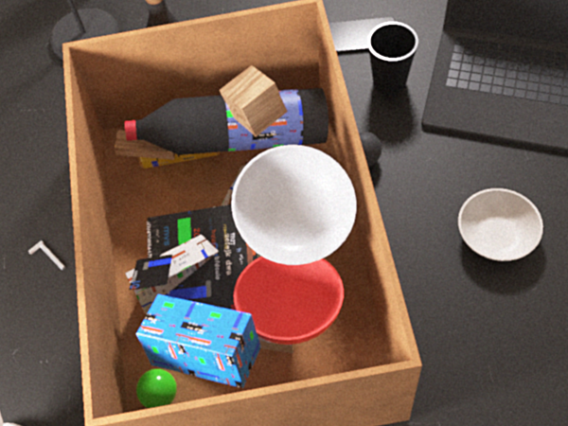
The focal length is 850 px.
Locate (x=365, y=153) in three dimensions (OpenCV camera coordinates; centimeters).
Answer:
(13.0, -9.4, 136.5)

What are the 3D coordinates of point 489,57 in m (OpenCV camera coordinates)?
(0.356, -0.269, 1.490)

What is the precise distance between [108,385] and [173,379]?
0.372 feet

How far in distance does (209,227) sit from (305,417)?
12.41 inches

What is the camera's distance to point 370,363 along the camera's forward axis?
123.7 cm

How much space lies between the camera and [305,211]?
1187 mm

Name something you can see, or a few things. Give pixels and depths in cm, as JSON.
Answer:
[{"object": "hex key", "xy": [48, 253], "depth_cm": 135.5}, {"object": "bowl", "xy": [500, 224], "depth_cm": 133.6}, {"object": "box", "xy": [200, 340], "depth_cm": 104.4}, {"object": "bottle", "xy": [225, 132], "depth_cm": 129.9}]

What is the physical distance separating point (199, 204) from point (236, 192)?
0.836ft

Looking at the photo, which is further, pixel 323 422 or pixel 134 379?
pixel 134 379

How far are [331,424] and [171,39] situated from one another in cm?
62.3

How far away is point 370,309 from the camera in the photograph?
1279mm

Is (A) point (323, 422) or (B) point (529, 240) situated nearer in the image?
(A) point (323, 422)

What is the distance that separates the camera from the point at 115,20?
1.605 meters

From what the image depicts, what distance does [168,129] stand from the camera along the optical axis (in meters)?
1.290

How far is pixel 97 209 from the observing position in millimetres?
1275

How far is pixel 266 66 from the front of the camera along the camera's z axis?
1.409 meters

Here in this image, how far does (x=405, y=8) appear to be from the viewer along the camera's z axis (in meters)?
1.575
